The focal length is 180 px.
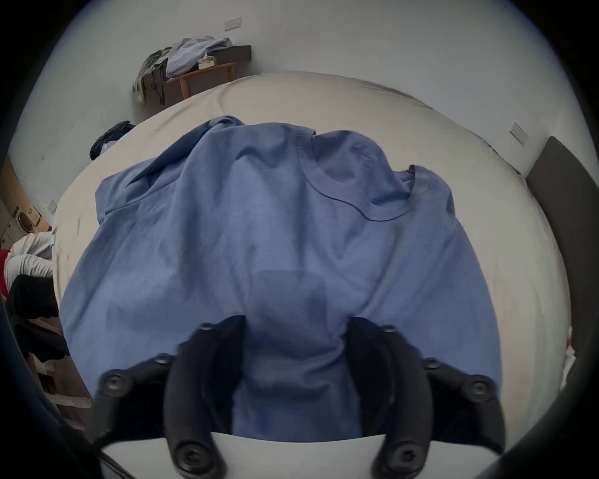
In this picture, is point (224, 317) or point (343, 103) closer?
point (224, 317)

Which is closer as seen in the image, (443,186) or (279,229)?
(279,229)

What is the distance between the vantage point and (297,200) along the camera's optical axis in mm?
141

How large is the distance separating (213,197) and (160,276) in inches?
3.05

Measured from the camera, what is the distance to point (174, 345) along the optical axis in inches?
3.41

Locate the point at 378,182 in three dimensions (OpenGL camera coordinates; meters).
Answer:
(0.074, 0.055, -0.152)

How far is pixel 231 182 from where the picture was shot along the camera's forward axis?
0.474 ft

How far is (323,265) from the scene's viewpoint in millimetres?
122

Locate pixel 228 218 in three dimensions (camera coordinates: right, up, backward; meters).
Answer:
(-0.056, 0.018, -0.133)

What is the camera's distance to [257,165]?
150 millimetres

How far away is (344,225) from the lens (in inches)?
5.31

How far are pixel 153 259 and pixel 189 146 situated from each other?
0.151 m

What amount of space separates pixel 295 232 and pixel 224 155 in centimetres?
10.6

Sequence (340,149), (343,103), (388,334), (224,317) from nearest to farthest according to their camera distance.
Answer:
(388,334) → (224,317) → (340,149) → (343,103)

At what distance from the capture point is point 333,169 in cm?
15.6

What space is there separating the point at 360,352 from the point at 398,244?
88mm

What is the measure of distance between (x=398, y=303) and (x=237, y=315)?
0.110m

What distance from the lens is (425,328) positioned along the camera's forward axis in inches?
3.94

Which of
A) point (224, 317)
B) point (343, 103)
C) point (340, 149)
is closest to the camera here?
point (224, 317)

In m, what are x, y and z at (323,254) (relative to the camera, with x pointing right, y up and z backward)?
(0.017, -0.010, -0.127)

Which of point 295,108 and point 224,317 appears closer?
point 224,317

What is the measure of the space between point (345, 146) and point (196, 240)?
15.4 cm

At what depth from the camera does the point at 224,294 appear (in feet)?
0.358
